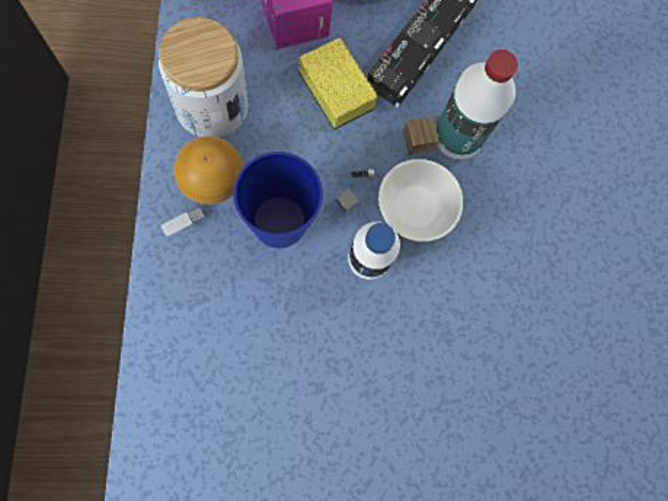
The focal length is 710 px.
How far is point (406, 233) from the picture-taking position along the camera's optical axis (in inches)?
31.91

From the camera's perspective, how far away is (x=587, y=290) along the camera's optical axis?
82.6 centimetres

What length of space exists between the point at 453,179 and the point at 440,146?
5.7 centimetres

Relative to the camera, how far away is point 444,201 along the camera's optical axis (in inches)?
32.66

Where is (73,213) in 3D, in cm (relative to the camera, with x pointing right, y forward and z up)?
(-53.2, 147.4, 7.7)

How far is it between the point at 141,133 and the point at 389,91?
836 millimetres

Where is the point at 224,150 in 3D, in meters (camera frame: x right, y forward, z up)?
(-0.118, 0.769, 0.108)

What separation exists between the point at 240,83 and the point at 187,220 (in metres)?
0.17

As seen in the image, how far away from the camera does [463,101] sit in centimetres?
72.6

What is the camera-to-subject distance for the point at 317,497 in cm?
75.9

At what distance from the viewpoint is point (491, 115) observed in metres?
0.72

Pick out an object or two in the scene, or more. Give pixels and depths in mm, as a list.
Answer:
- bowl (421, 200): 834 mm
- bottle (478, 105): 718 mm
- block (421, 136): 822 mm

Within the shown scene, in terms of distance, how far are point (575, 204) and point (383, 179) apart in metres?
0.24

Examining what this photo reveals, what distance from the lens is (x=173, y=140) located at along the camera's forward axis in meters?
0.83

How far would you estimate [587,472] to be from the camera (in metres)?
0.78

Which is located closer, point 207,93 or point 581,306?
point 207,93
